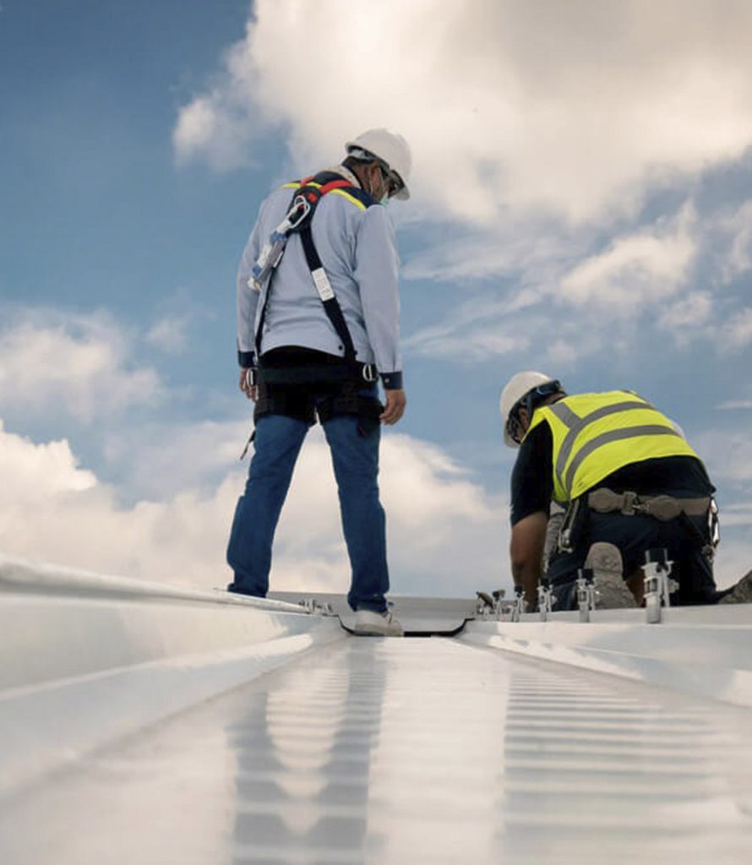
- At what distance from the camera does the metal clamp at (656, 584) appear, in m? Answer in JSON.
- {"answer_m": 3.19}
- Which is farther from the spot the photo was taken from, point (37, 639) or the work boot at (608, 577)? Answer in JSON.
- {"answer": "work boot at (608, 577)"}
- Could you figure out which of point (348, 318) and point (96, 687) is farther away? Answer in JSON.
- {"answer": "point (348, 318)"}
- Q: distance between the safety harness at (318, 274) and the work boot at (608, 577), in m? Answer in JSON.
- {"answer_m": 1.20}
